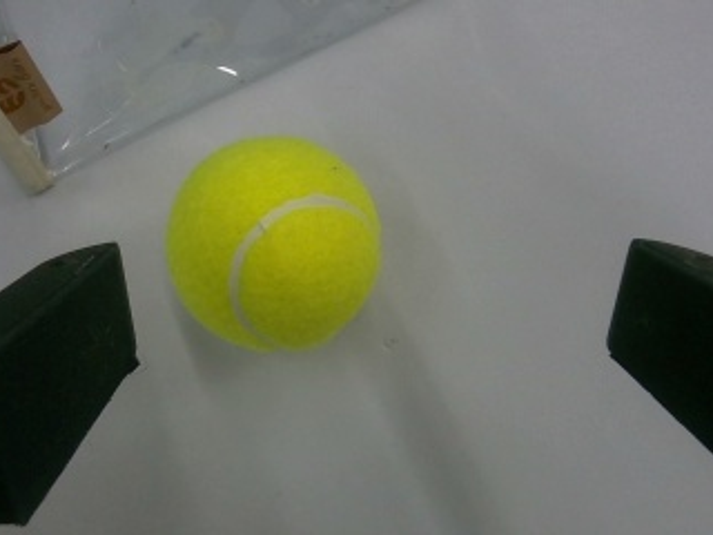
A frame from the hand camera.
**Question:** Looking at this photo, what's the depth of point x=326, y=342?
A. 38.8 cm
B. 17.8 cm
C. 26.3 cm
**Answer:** B.

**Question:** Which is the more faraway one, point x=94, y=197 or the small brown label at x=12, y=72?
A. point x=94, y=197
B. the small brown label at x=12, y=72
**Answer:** A.

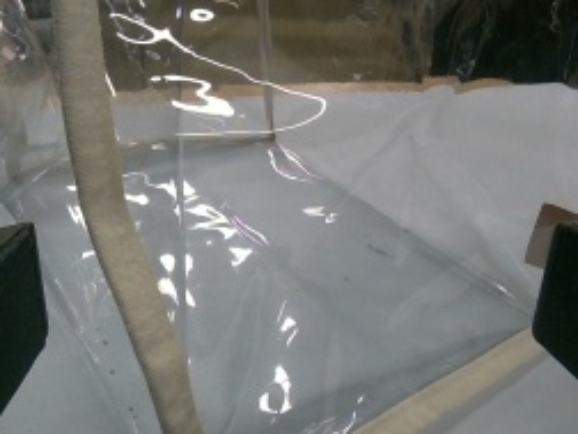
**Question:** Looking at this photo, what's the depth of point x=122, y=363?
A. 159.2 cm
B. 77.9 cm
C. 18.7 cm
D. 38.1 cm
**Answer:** C.

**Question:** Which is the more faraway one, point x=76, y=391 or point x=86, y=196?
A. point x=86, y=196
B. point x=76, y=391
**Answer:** B.

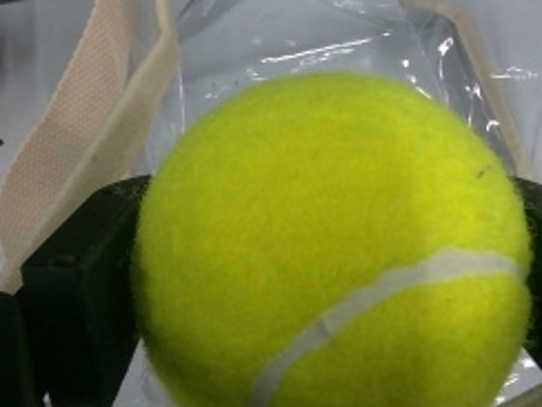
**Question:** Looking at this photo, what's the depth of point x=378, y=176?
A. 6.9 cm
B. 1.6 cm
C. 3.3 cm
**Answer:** A.

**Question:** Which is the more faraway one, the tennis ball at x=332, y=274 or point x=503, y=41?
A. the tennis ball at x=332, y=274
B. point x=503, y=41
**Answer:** B.

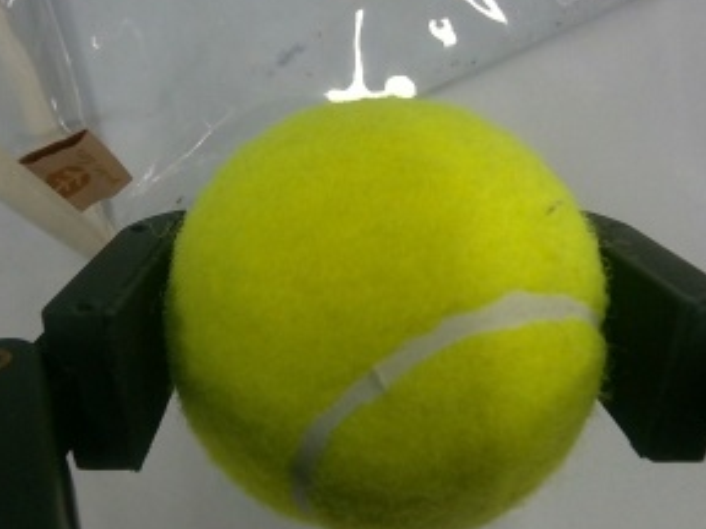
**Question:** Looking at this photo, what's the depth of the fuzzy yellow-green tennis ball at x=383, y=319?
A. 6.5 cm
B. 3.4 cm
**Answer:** A.

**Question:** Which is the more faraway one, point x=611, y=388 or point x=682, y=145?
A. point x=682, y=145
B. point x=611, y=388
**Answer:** A.

